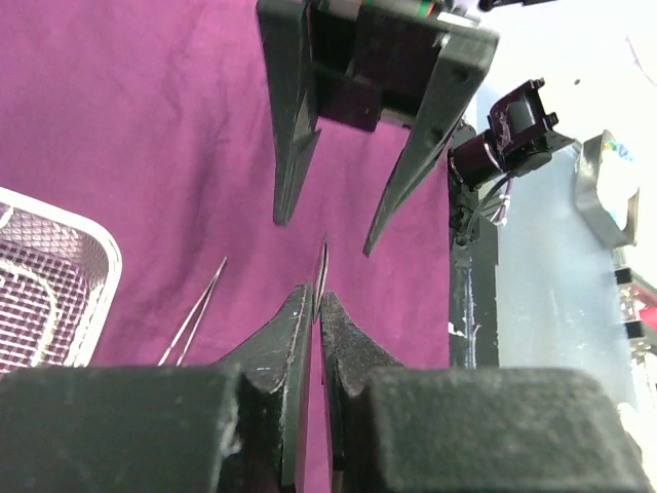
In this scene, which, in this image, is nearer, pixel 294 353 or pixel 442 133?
pixel 294 353

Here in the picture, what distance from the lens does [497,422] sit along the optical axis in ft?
0.102

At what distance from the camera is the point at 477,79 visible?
0.169 m

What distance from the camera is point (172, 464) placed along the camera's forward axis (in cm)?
2.9

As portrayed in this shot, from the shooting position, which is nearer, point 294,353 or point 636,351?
point 294,353

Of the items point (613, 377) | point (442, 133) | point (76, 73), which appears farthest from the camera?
point (613, 377)

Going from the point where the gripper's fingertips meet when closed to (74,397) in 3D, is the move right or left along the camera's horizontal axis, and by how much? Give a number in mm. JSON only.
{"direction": "left", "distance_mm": 18}

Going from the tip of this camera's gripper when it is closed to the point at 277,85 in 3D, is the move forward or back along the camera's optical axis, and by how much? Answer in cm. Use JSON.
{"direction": "forward", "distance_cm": 5.4}

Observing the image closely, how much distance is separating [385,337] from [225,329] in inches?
6.35

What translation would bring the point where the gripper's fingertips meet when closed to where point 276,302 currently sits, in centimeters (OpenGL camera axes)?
(-3.5, -2.5, -18.7)

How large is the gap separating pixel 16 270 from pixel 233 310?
0.464 feet

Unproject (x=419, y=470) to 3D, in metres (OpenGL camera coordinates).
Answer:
(0.007, -0.016, -0.029)

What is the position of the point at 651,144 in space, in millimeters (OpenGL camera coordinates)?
(764, 242, -919)

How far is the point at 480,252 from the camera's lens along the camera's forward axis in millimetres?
532

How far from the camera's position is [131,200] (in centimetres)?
29.6

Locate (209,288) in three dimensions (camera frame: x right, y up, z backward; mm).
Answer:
(-85, -30, -308)

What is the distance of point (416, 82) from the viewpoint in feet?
0.671

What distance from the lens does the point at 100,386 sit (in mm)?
33

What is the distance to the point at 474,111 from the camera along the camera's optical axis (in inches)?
25.77

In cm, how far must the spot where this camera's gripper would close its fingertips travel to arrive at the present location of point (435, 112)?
10.9

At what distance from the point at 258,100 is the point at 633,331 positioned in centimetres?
76.2

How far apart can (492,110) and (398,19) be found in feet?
1.188

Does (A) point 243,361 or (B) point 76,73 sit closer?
(A) point 243,361

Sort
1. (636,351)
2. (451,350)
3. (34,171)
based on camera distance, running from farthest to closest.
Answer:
(636,351) > (451,350) > (34,171)

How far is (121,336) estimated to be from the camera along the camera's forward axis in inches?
10.32

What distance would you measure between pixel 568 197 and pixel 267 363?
0.843 meters

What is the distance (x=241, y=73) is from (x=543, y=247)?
20.82 inches
